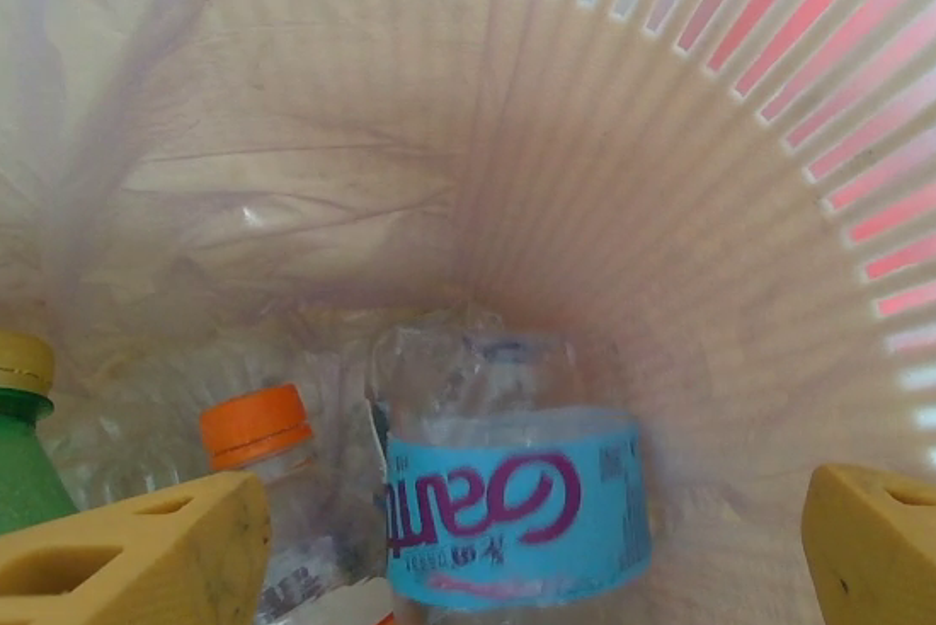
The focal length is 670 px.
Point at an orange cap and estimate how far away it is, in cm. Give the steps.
Location: (251, 426)
Endpoints: (243, 395), (264, 456)
Apparent size = sqrt((264 - 243)^2 + (456 - 395)^2) = 65 px
Actual size ≈ 1.9 cm
Distance from the camera = focal length * actual size / apparent size = 670 * 1.9 / 65 = 19.6 cm
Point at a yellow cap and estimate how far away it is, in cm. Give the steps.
Location: (16, 358)
Endpoints: (13, 387), (22, 333)
Apparent size = sqrt((22 - 13)^2 + (387 - 333)^2) = 55 px
Actual size ≈ 1.5 cm
Distance from the camera = focal length * actual size / apparent size = 670 * 1.5 / 55 = 18.3 cm
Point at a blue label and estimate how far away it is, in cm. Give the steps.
Location: (489, 525)
Endpoints: (506, 447), (526, 603)
Apparent size = sqrt((526 - 506)^2 + (603 - 447)^2) = 157 px
Actual size ≈ 3.6 cm
Distance from the camera = focal length * actual size / apparent size = 670 * 3.6 / 157 = 15.4 cm
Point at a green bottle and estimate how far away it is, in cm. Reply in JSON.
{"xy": [24, 491], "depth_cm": 16.3}
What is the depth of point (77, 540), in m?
0.072
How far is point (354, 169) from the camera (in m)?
0.152
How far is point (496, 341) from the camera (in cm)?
18.7
